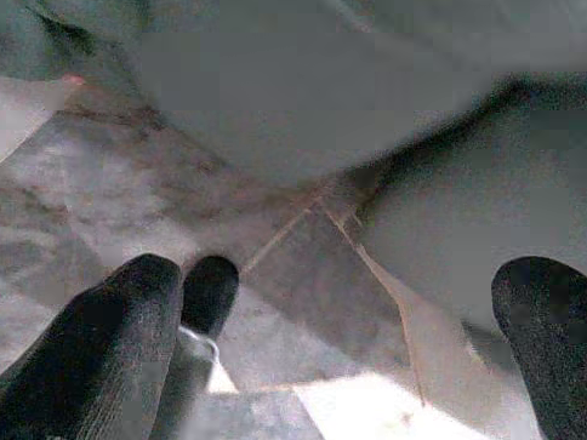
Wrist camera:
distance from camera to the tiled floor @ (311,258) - 63.7 cm
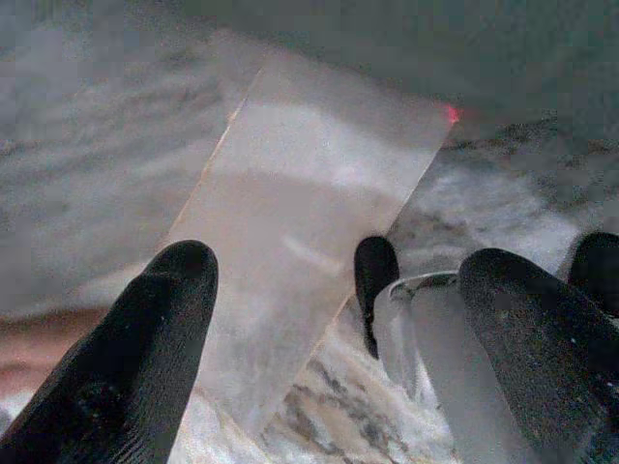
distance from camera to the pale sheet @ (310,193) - 63.2 cm
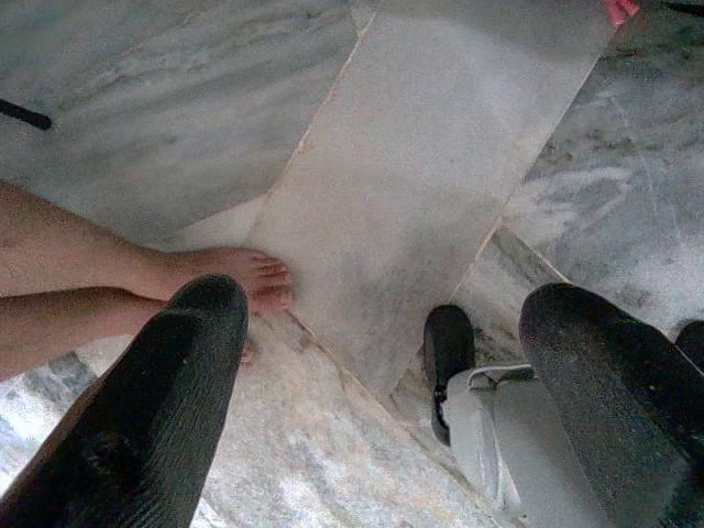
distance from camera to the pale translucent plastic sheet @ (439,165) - 64.1 cm
